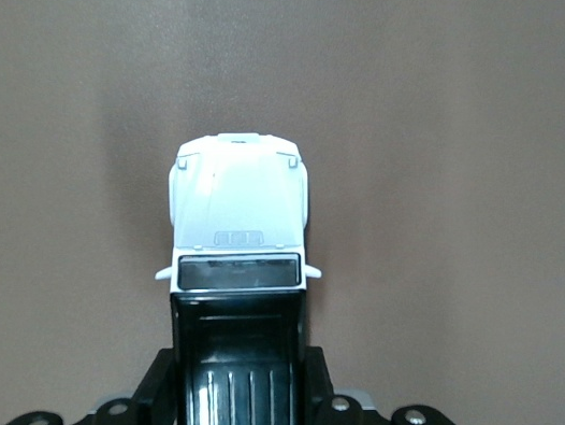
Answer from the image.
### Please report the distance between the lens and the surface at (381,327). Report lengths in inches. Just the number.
7.4

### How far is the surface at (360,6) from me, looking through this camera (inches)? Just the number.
6.8

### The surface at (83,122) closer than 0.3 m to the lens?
Yep

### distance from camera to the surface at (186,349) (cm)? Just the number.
13.1

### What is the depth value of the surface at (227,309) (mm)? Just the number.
132

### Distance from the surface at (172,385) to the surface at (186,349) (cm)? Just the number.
2.7

